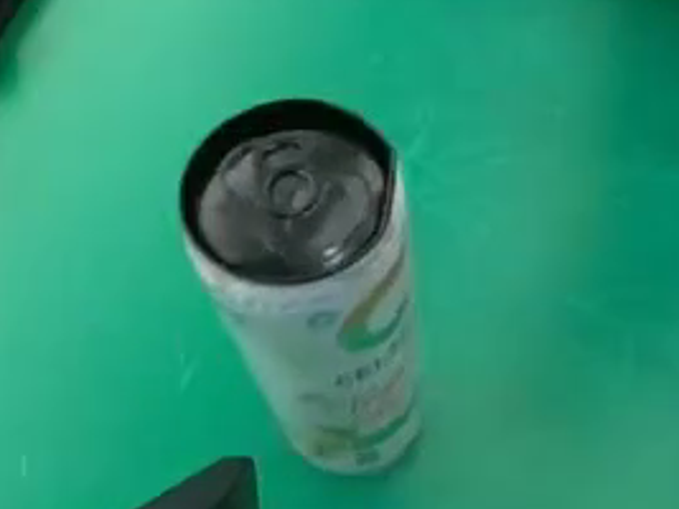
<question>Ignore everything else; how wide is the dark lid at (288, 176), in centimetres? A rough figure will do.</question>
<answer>Roughly 5 cm.</answer>
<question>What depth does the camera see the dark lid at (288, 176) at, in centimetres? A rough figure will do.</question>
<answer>Roughly 21 cm.</answer>
